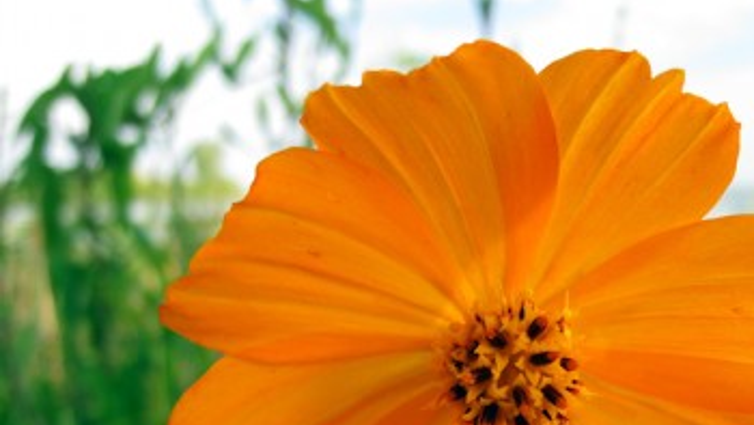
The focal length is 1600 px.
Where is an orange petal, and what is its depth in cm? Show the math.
Location: (315, 268)
Opposite edges: (171, 285), (449, 259)
Span in pixels = √((449 − 171)² + (285 − 259)²) = 279 px
Real span ≈ 2.3 cm
Depth = focal length × real span ÷ span in pixels = 1600 × 2.3 ÷ 279 = 13.2 cm
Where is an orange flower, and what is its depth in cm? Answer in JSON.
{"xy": [505, 361], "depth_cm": 14.2}
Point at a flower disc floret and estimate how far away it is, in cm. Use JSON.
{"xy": [511, 372], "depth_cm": 14.3}
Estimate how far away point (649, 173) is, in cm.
13.8
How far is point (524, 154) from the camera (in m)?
0.132
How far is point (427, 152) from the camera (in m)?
0.133
